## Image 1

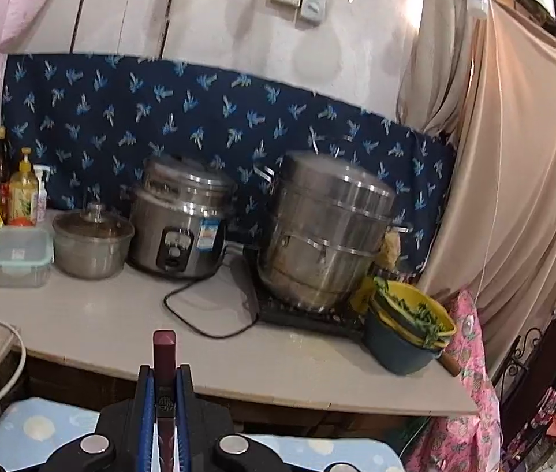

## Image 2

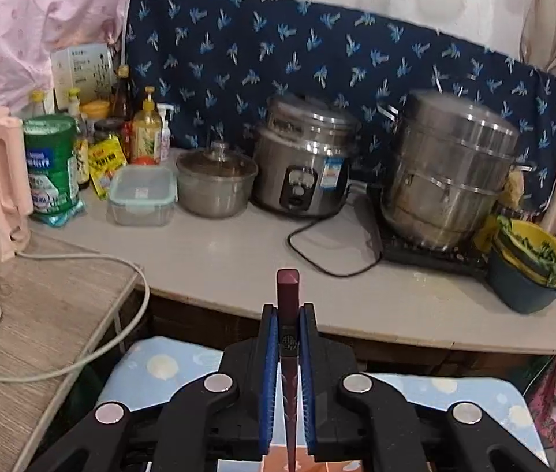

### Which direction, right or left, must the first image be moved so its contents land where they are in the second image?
right

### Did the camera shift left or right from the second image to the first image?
right

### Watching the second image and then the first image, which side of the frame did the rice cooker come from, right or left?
right

